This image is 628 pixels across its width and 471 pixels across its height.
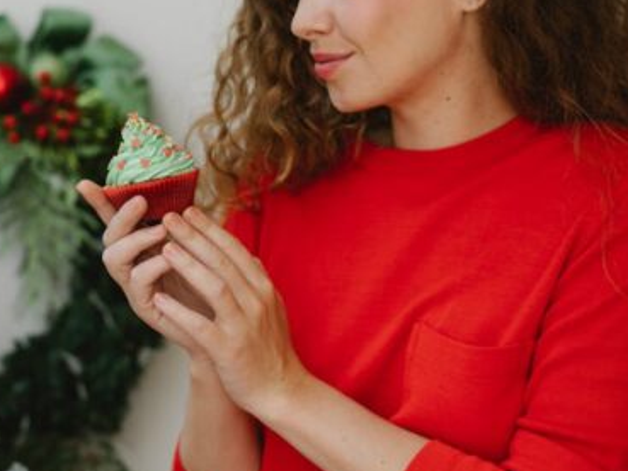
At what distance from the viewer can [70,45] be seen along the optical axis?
2.73 meters

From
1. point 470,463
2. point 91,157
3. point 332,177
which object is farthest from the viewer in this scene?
point 91,157

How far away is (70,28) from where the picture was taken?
2721 mm

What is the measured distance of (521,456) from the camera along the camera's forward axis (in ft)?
4.72

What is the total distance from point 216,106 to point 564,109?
1.33 ft

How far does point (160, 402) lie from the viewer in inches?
114

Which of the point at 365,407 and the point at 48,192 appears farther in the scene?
the point at 48,192

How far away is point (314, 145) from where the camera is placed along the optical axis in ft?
5.49

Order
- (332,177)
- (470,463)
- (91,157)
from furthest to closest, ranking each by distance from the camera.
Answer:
1. (91,157)
2. (332,177)
3. (470,463)

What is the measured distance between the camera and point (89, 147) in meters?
2.67

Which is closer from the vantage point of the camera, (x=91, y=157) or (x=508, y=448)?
(x=508, y=448)

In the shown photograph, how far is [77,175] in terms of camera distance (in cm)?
268

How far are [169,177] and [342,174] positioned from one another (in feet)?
0.85

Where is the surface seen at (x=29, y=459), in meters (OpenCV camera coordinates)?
(-0.48, 0.38, 2.60)

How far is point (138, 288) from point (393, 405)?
286mm

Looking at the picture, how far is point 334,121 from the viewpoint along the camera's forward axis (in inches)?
67.3

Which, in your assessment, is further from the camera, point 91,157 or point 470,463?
point 91,157

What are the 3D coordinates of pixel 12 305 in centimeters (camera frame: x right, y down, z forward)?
(-54, 13, 279)

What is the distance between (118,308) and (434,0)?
1.29 meters

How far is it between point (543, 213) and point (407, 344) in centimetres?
18

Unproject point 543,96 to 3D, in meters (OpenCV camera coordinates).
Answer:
(0.23, -0.14, 1.61)

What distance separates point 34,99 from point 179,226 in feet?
4.32

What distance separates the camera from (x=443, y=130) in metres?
1.62
